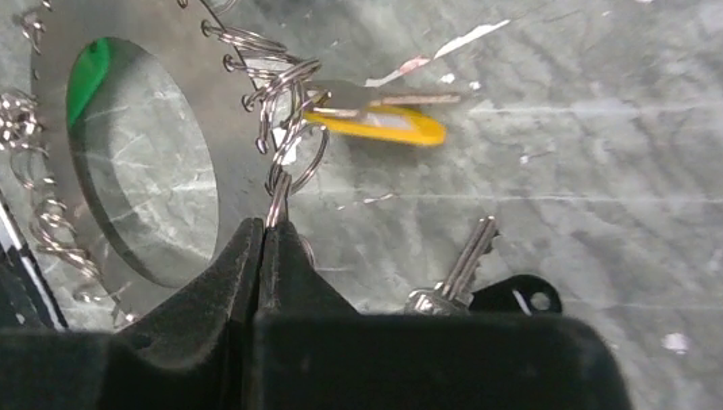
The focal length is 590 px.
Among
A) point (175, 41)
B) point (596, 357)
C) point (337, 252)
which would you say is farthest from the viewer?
point (337, 252)

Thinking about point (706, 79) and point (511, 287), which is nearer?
point (706, 79)

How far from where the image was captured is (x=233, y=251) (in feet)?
0.381

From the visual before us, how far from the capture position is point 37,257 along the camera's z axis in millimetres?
248

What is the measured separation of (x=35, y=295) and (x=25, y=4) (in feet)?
0.418

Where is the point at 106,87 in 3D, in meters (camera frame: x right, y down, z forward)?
(-0.101, -0.046, 0.220)

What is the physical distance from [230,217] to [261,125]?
0.126 feet

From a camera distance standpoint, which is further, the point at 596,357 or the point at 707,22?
the point at 707,22

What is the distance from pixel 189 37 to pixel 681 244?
6.43 inches

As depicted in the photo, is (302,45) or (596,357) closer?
(596,357)

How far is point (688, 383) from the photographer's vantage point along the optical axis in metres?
0.207

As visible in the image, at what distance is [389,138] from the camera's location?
0.203 metres

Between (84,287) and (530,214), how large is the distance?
0.184 meters

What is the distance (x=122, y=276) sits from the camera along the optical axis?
0.738 ft

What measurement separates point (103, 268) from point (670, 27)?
0.706 feet

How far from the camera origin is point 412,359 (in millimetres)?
34

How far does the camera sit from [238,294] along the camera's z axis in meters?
0.094

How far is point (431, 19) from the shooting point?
0.626 feet

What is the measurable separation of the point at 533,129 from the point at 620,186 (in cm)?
3.2

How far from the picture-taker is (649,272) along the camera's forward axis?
199mm

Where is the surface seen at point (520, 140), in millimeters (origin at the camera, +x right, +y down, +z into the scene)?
(51, -21, 196)

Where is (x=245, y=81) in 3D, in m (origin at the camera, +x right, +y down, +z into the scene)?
(-0.033, -0.035, 0.163)

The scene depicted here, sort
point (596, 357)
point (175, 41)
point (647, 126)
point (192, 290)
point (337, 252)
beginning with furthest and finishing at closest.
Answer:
point (337, 252), point (647, 126), point (175, 41), point (192, 290), point (596, 357)
